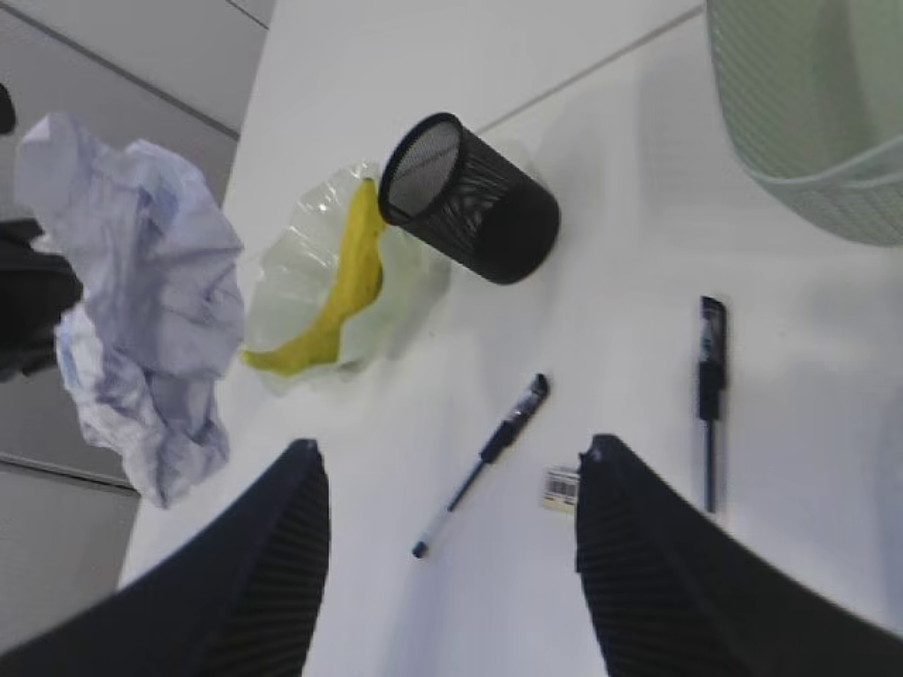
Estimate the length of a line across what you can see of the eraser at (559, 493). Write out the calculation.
Physical size ~ 2.5 cm
Opposite edges: (558, 511), (563, 467)
Size in the image = sqrt((563 - 558)**2 + (511 - 467)**2) = 44 px
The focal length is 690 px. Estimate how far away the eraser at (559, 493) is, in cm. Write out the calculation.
Depth = focal length * physical size / size in the image = 690 * 2.5 / 44 = 39.2 cm
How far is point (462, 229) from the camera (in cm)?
45.5
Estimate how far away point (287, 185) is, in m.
0.89
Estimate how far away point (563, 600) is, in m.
0.38
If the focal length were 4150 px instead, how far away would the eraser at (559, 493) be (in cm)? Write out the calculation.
Depth = focal length * physical size / size in the image = 4150 * 2.5 / 44 = 235.8 cm
